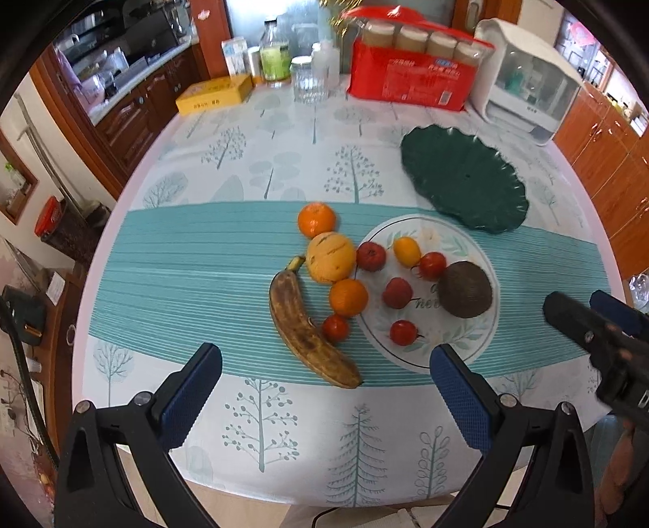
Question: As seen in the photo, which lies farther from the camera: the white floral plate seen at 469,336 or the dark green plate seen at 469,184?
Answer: The farther one is the dark green plate.

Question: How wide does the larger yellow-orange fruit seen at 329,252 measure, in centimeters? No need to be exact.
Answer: It's about 5 cm across.

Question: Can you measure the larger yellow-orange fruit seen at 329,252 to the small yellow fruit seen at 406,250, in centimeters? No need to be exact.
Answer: I get 9 cm.

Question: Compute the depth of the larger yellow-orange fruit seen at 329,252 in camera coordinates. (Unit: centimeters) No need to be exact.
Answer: 24 cm, roughly.

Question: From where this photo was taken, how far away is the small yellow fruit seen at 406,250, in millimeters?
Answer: It's roughly 266 mm from the lens.

